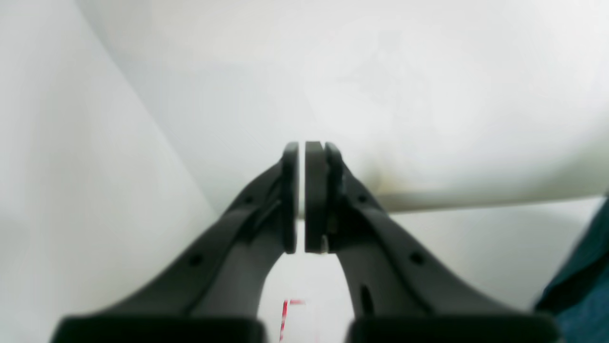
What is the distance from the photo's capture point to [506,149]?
1.914ft

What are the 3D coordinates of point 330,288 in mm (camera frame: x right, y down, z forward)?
(50, 266, 601)

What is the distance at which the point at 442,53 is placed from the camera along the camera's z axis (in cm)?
46.8

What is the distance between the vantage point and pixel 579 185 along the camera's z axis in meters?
0.623

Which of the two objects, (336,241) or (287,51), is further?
(287,51)

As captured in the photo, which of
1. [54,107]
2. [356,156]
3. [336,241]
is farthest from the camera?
[356,156]

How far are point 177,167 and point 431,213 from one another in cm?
67.8

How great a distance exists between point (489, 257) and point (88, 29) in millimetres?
932

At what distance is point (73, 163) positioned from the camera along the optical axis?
1.479ft

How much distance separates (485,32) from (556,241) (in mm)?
467

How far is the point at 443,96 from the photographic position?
51.9 centimetres

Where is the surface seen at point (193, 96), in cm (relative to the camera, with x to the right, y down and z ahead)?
(-25.2, -16.9, 56.3)

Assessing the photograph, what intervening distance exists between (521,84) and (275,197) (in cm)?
60.7

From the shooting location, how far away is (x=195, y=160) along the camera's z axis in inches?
26.88

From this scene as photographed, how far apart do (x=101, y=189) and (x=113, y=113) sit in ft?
0.509

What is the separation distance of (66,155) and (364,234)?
0.570m

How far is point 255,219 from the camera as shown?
8.0 cm

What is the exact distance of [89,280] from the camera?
48.3 cm

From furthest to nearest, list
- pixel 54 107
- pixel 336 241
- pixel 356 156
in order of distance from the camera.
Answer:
pixel 356 156, pixel 54 107, pixel 336 241

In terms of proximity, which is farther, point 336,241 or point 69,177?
point 69,177

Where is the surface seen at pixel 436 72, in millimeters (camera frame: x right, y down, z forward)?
(242, -194, 491)

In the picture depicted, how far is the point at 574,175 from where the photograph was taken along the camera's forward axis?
60.9 centimetres
